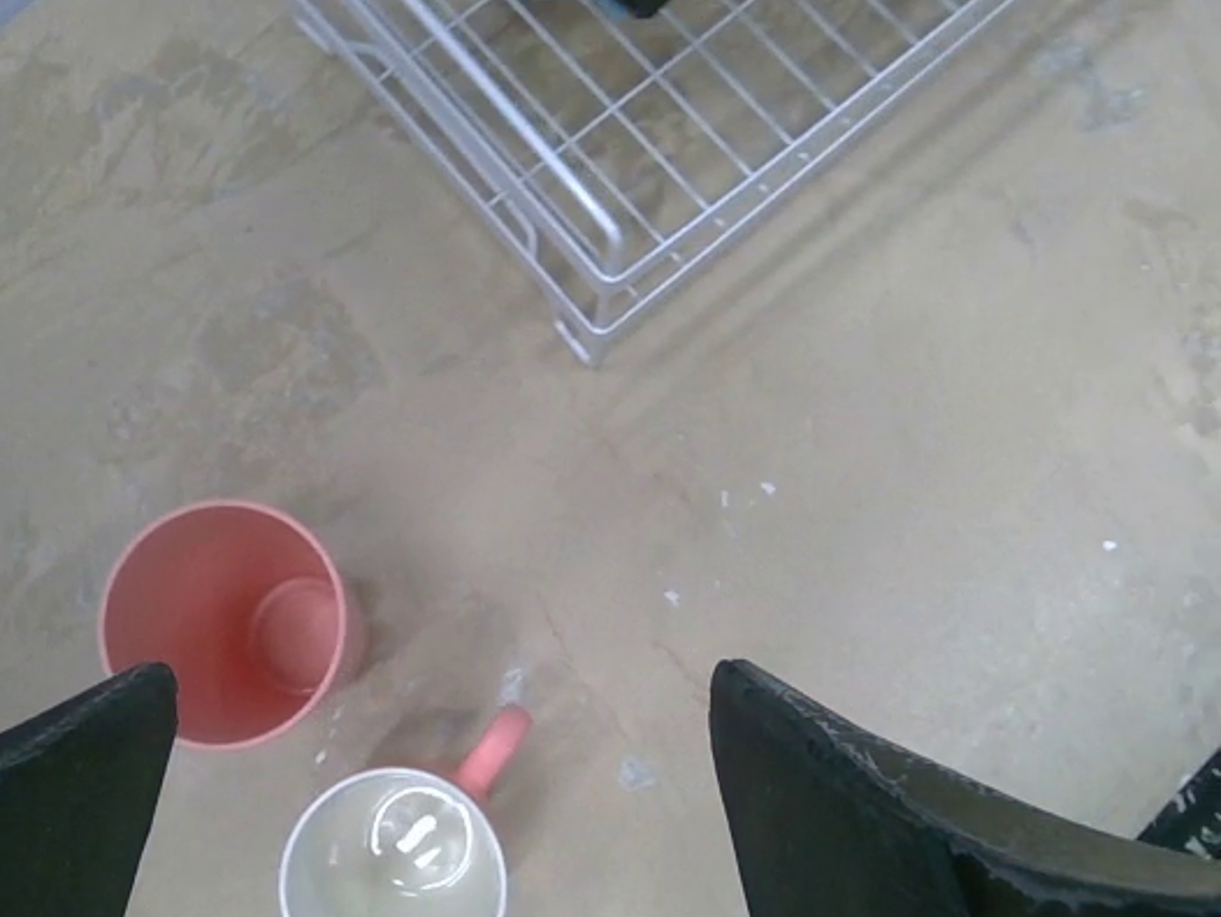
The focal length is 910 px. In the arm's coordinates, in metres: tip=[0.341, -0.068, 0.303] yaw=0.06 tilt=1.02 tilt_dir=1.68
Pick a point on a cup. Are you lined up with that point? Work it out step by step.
Cup: at (393, 883)
Where the gripper would land if it went straight down: (505, 699)
Offset right in the image ≈ -0.051 m
Offset up in the image ≈ -0.084 m
Image right, in the arm's axes = (cos(yaw), sin(yaw)) = (cos(0.06), sin(0.06)) = (0.998, 0.060)
Image up, in the arm's axes = (-sin(yaw), cos(yaw)) = (-0.060, 0.998)
Move = offset right * image right + offset up * image up = -0.051 * (0.998, 0.060) + (-0.084) * (-0.060, 0.998) = (-0.046, -0.087) m
Target = tip + move = (0.341, -0.068) + (-0.046, -0.087) = (0.295, -0.155) m
Distance to move = sqrt((-0.046)^2 + (-0.087)^2) = 0.098 m
Lined up (within 0.02 m)? 0.098 >= 0.02, so no
